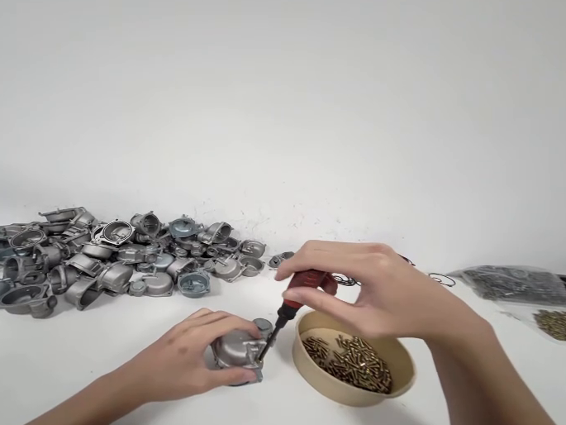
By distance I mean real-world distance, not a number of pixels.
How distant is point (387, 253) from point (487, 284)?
657mm

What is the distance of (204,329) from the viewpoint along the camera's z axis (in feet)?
0.826

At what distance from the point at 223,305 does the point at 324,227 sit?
0.322 metres

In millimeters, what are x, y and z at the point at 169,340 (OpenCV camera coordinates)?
(-117, 178, 242)

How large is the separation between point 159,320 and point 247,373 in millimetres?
165

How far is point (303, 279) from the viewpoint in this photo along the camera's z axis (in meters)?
0.214

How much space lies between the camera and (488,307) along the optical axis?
25.63 inches

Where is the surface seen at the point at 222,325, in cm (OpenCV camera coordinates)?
(-6.5, 16.0, 26.1)

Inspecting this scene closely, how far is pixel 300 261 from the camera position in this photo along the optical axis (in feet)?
0.661

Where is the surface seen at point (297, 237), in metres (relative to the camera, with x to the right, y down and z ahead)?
(0.027, 0.080, 0.623)

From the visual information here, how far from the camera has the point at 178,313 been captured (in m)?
0.366

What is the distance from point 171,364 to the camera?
221 mm

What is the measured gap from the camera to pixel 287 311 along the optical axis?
238mm

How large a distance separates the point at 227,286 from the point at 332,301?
0.333 m

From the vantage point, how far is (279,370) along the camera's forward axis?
337 mm

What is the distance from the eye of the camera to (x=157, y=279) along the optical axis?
40.1 cm
